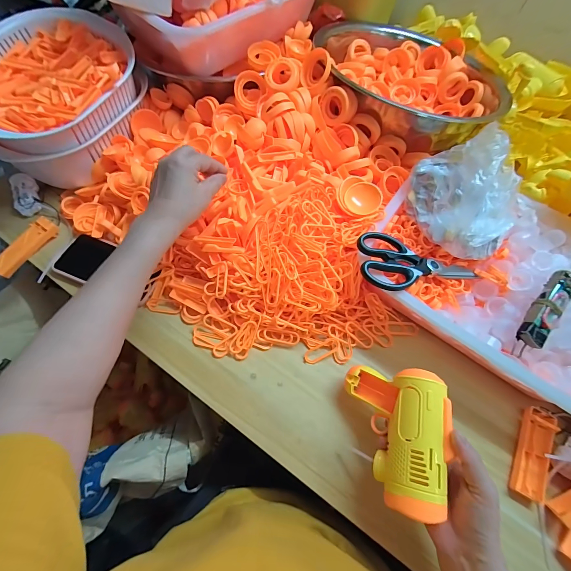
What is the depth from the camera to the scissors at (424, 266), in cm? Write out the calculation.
Opposite edges: (365, 233), (475, 278)
True size across the line of sight ~ 16.6 cm
Apparent size = sqrt((475 - 365)**2 + (278 - 233)**2) = 119 px
Focal length ~ 290 px
Distance from the camera = focal length * true size / apparent size = 290 * 16.6 / 119 = 40.5 cm
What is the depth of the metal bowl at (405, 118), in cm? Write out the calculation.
Opposite edges: (326, 25), (480, 130)
True size across the line of sight ~ 38.2 cm
Apparent size = sqrt((480 - 326)**2 + (130 - 25)**2) = 186 px
Distance from the camera = focal length * true size / apparent size = 290 * 38.2 / 186 = 59.6 cm
